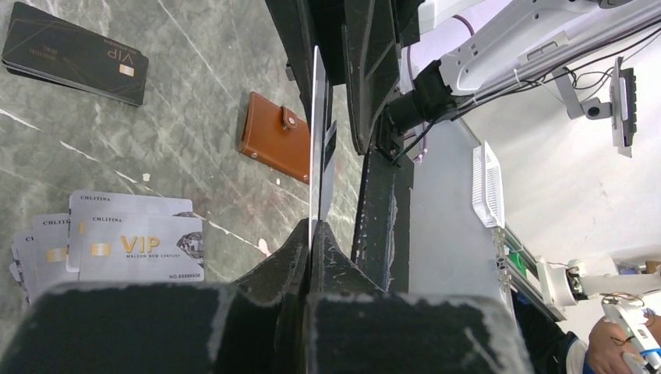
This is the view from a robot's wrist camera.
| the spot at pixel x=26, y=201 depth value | 21.9 cm. |
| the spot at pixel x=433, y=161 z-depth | 74.0 cm. |
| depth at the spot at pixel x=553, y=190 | 148.0 cm. |
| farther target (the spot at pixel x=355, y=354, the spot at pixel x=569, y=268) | The spot at pixel x=569, y=268. |
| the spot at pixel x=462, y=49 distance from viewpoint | 49.2 cm. |
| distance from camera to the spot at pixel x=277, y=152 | 38.3 cm. |
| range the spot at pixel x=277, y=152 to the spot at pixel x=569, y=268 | 100.7 cm. |
